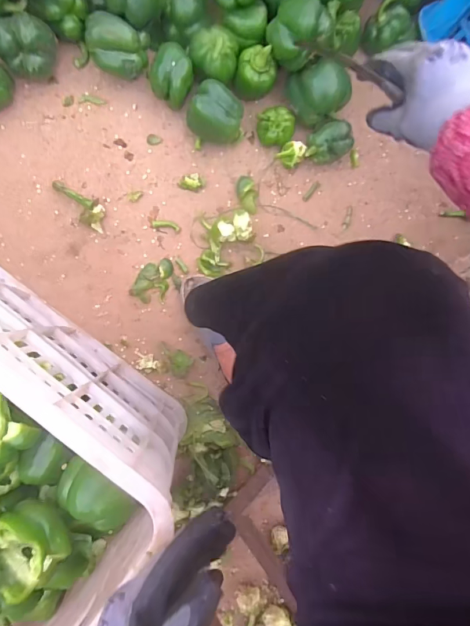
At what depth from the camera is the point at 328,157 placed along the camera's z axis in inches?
24.66

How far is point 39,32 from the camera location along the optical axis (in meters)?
0.52

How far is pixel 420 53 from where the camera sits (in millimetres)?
328

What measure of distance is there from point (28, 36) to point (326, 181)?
0.47 m

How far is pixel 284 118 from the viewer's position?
605 millimetres

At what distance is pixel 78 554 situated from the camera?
1.353ft

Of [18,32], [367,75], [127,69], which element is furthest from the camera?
[127,69]

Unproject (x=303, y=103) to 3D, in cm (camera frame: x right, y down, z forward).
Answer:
(10.5, -32.0, 60.6)

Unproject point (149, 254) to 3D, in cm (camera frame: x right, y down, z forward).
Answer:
(-13.2, -9.0, 61.3)

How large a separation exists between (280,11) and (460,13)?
0.845ft

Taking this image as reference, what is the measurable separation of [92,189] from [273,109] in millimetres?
301

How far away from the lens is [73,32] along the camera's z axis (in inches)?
21.85

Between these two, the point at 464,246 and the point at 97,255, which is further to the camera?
the point at 464,246

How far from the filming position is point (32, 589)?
364 millimetres

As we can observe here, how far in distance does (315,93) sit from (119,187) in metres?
0.33

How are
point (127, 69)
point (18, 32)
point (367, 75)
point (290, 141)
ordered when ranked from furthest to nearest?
point (290, 141) → point (127, 69) → point (18, 32) → point (367, 75)

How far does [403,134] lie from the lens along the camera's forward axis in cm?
35.7

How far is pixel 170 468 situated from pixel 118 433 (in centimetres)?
6.5

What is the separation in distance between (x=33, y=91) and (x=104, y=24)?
0.14 meters

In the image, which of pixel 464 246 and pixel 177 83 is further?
pixel 464 246

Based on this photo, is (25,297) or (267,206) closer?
(25,297)

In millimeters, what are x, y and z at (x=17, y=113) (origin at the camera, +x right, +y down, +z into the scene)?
(-319, -291, 580)

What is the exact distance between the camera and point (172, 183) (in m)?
0.62
